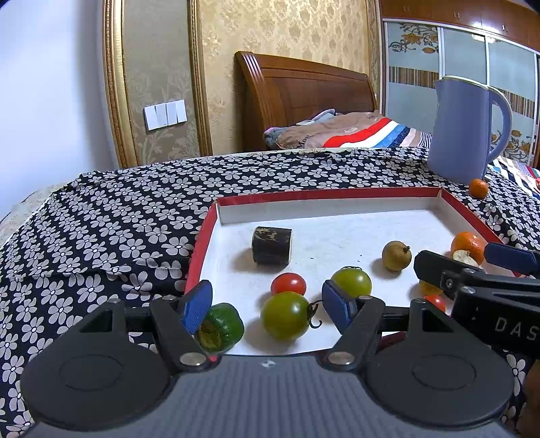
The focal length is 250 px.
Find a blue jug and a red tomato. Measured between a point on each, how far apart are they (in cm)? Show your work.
Blue jug: at (460, 155), depth ≈ 40.9 cm
Red tomato: at (289, 282), depth ≈ 18.8 cm
Offset across the image ≈ 43.7 cm
Depth offset = 40.9 - 18.8 = 22.1 cm
Straight-line distance = sqrt(offset across the image^2 + depth offset^2) = sqrt(43.7^2 + 22.1^2) = 49.0 cm
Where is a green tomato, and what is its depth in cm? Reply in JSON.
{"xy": [351, 279], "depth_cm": 17.9}
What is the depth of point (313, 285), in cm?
21.4
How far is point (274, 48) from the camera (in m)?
1.189
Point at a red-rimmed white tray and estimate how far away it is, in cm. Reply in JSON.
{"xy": [340, 227], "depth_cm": 28.7}
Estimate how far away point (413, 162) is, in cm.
50.2
